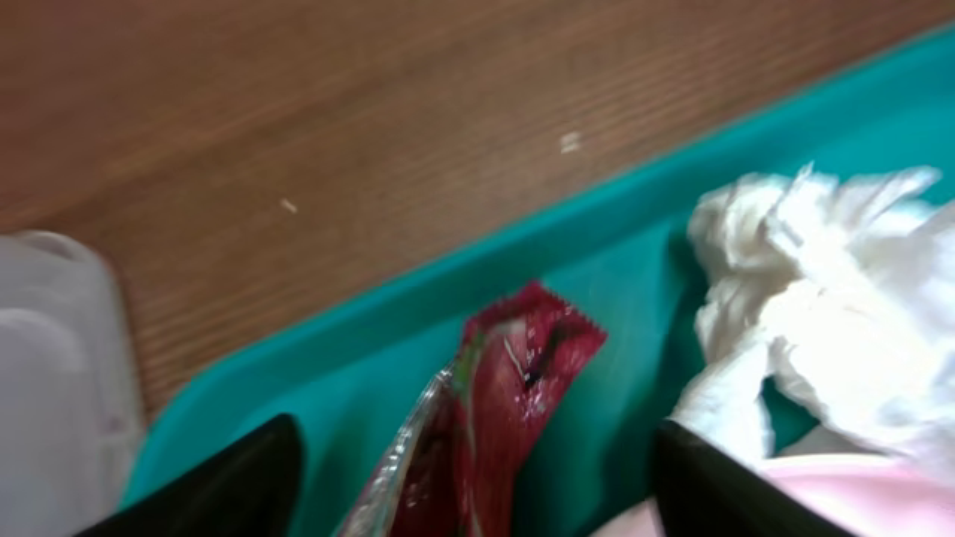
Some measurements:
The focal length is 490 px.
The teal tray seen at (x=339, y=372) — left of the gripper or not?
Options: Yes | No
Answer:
Yes
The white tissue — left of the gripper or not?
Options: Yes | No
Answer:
No
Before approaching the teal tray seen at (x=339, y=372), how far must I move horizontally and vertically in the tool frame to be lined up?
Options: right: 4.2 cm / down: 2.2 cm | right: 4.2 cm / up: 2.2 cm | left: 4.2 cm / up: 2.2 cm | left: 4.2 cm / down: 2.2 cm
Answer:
left: 4.2 cm / down: 2.2 cm
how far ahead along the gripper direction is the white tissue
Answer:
2.0 cm
